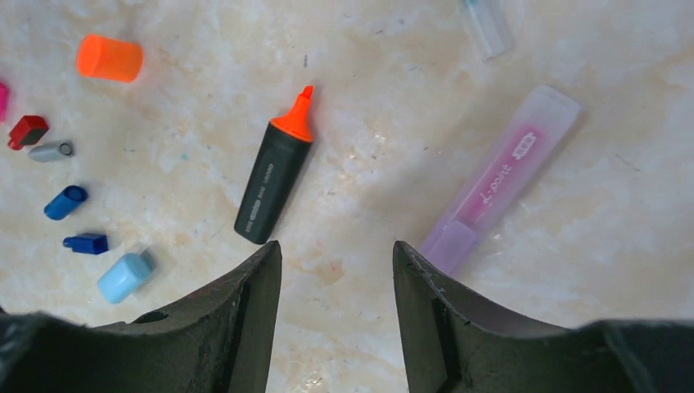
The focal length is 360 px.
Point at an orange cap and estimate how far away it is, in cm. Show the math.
Location: (109, 57)
Edge pixels: (105, 77), (114, 39)
Apparent size = √((114 − 105)² + (77 − 39)²) = 39 px
Actual size ≈ 2.4 cm
Depth = focal length × actual size / apparent size = 360 × 2.4 / 39 = 22.2 cm
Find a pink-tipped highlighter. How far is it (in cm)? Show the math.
Location: (545, 116)
Edge pixels: (479, 164), (517, 193)
Apparent size = √((517 − 479)² + (193 − 164)²) = 48 px
Actual size ≈ 2.3 cm
Depth = focal length × actual size / apparent size = 360 × 2.3 / 48 = 17.2 cm
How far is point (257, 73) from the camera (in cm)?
21.0
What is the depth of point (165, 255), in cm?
25.7
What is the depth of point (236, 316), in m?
0.083
